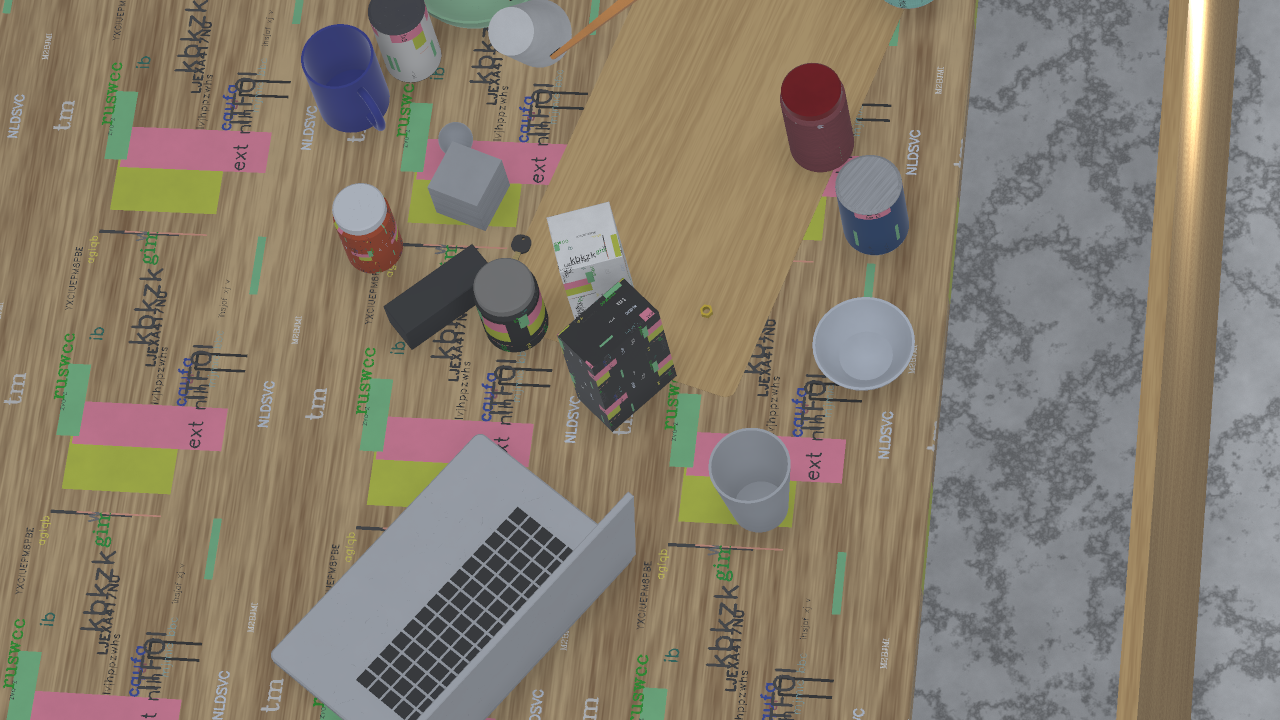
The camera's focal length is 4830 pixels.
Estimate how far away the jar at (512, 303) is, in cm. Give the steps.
Real size ≈ 7.2 cm
Edge pixels: (479, 315), (540, 294)
Apparent size = √((540 - 479)² + (315 - 294)²) = 65 px
Distance = focal length · real size / apparent size = 4830 · 7.2 / 65 = 535.0 cm
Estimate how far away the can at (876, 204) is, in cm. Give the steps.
Real size ≈ 7.1 cm
Edge pixels: (840, 211), (904, 199)
Apparent size = √((904 - 840)² + (211 - 199)²) = 65 px
Distance = focal length · real size / apparent size = 4830 · 7.1 / 65 = 527.6 cm
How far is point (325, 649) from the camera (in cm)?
527.6
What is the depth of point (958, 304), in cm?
609.2
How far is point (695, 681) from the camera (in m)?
5.218
